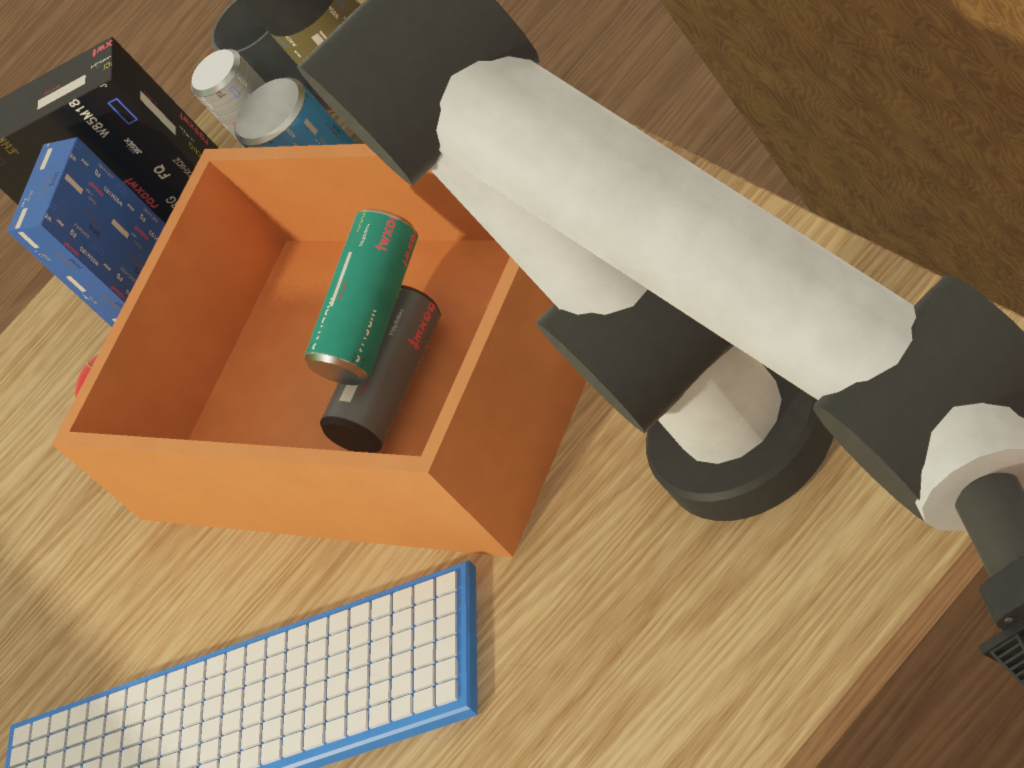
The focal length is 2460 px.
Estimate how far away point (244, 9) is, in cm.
226.8
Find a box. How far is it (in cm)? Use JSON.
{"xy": [85, 226], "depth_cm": 211.6}
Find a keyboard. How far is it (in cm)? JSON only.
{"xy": [284, 691], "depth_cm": 185.5}
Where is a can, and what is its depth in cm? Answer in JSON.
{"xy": [388, 379], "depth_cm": 195.2}
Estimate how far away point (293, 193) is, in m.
2.101
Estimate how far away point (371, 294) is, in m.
1.921
